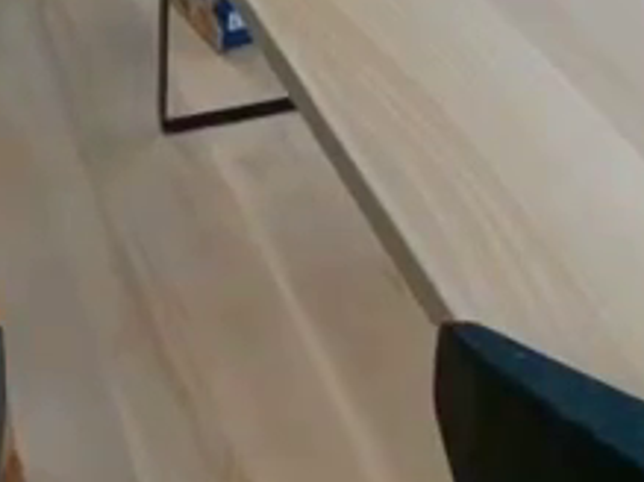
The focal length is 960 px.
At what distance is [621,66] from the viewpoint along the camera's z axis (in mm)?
355

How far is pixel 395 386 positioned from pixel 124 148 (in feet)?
0.647

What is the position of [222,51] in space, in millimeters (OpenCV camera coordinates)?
(-62, -117, 581)

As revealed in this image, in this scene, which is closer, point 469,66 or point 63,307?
point 469,66

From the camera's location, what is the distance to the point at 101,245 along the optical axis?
46.2 centimetres

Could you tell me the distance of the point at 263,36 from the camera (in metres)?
0.352

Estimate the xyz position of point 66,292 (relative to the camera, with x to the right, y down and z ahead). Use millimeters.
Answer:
(-121, 25, 438)

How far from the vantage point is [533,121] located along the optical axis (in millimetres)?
328

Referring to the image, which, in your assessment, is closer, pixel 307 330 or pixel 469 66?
pixel 469 66

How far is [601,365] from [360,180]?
3.45 inches

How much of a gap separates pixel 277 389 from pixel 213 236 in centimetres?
9.5

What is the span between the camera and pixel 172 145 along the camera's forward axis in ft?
1.701

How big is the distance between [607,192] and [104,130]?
29.9 cm

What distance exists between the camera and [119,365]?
41.4 centimetres

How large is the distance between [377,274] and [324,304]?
0.109ft

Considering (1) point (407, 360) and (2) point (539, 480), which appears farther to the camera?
(1) point (407, 360)

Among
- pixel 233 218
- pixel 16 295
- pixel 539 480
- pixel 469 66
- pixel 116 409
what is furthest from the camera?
pixel 233 218

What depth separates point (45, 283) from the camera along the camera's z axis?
0.440 meters

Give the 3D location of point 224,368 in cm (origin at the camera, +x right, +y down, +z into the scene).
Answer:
(-4.4, 5.6, 42.3)

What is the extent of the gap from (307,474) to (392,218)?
14.7 centimetres

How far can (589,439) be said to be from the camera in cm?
8.1

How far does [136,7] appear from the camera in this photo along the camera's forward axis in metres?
0.607

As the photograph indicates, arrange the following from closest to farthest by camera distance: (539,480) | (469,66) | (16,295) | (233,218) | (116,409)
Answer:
1. (539,480)
2. (469,66)
3. (116,409)
4. (16,295)
5. (233,218)
